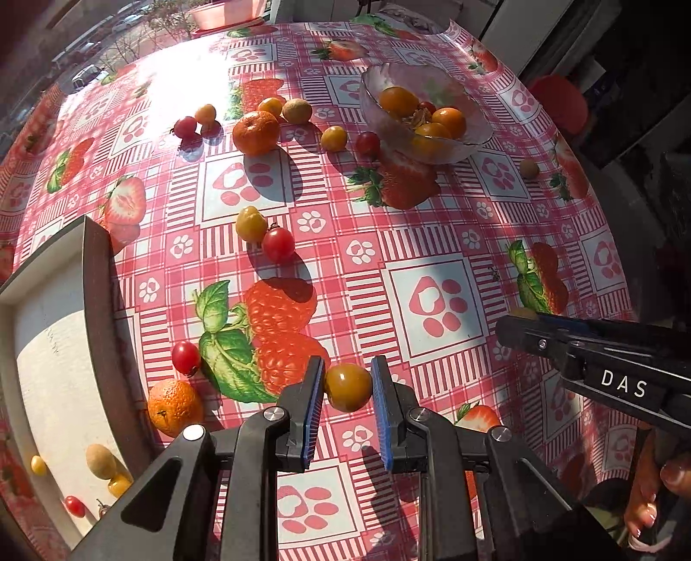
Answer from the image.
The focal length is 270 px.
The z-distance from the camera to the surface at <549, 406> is 18.0 cm.
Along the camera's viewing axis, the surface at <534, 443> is 17.0 cm out.
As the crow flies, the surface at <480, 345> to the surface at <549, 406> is 11.0 cm.
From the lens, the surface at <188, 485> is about 4.6 cm away.
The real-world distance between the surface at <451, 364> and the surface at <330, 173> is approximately 17.0 cm.
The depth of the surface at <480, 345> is 18.1 cm.
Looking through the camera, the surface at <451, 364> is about 17.4 cm away.
